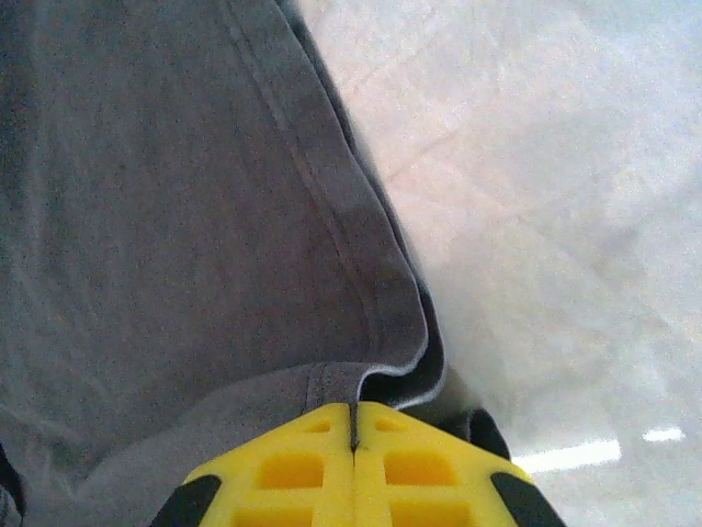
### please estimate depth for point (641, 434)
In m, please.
That's 0.133 m.

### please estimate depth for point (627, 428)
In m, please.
Approximately 0.134 m.

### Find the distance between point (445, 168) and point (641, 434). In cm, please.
approx 10.3 cm

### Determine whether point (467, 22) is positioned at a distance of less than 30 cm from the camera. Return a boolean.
True

